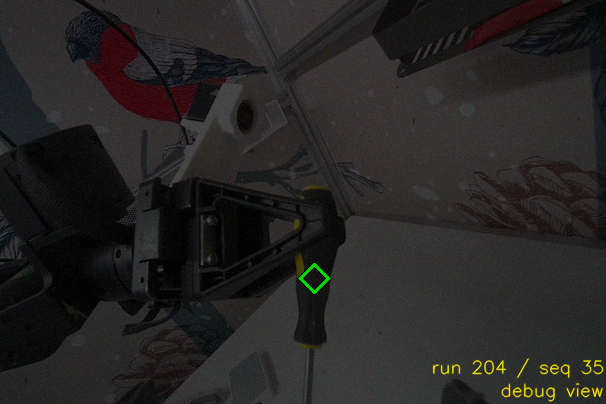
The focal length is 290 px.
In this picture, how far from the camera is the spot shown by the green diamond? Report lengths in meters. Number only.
0.155

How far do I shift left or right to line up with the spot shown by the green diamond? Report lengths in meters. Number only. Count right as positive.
0.009

